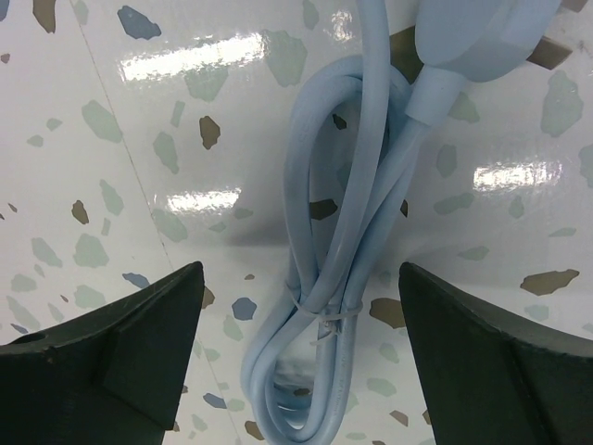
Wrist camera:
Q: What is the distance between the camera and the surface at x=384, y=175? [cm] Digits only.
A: 11.3
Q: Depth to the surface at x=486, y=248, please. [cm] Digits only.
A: 13.9
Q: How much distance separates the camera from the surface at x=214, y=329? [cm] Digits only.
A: 19.1
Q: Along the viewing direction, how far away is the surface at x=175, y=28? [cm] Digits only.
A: 12.4
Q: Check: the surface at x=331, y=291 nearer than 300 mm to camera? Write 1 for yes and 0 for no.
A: 1
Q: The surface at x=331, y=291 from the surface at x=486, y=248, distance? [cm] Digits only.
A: 6.4
